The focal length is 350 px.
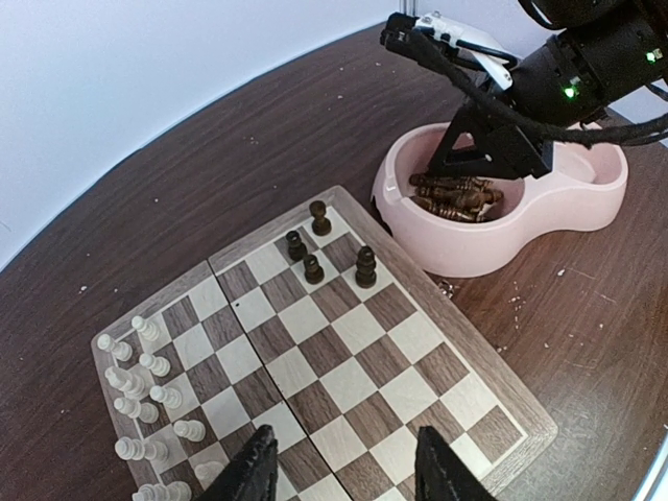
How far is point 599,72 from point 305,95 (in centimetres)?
40.0

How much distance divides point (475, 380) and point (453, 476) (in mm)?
180

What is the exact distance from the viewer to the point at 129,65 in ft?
1.248

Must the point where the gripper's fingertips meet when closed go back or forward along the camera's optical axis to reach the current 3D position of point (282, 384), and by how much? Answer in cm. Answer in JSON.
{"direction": "forward", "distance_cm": 14.4}

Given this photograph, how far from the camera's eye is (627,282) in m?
0.273

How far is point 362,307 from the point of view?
26.4cm

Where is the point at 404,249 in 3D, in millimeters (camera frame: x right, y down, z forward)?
(52, -9, 299)

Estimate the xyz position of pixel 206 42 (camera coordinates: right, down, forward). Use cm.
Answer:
(-21.0, -33.4, 43.9)

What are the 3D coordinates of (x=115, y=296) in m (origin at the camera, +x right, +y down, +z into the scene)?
(-0.242, 0.038, 0.318)

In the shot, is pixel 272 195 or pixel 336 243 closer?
pixel 336 243

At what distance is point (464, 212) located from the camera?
0.310 metres

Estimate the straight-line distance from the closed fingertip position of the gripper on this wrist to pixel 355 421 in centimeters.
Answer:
13.9

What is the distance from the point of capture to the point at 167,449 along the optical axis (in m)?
0.215

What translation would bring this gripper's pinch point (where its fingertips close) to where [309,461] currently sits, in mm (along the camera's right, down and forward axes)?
(-24, 81, 115)

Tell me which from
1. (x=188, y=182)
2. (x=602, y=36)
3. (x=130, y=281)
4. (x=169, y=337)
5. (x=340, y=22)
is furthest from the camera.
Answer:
(x=340, y=22)

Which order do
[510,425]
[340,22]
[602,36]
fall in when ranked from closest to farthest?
[602,36] → [510,425] → [340,22]

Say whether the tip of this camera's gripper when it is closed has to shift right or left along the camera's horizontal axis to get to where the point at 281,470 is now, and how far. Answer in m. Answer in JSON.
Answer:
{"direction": "left", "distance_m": 0.043}

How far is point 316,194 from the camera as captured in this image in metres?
0.360

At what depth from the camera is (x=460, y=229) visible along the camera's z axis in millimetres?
259

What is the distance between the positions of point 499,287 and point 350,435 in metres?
0.177

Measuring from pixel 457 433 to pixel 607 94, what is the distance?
23.8 cm

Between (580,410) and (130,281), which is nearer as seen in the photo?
(580,410)

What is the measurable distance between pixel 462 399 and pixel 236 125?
42.7 centimetres

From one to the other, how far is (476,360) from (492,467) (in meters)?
0.078

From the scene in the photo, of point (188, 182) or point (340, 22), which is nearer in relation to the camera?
point (188, 182)

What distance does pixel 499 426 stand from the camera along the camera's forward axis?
0.208m

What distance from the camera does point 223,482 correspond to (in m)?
0.063
